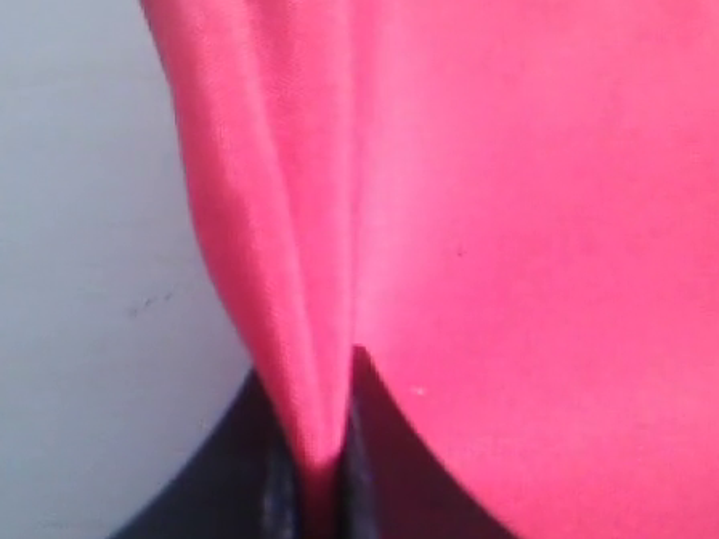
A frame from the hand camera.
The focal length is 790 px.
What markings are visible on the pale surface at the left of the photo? The pale surface bears a few small, dark smudges.
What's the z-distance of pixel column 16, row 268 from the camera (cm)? about 21.7 cm
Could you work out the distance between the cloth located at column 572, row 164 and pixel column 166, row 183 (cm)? about 11.7 cm
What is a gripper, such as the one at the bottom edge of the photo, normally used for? A gripper is normally used for grasping and holding objects.
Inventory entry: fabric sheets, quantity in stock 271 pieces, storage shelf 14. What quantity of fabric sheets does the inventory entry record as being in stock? The inventory entry records 271 pieces in stock.
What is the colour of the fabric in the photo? The fabric is bright pink.
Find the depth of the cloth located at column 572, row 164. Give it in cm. about 22.8 cm
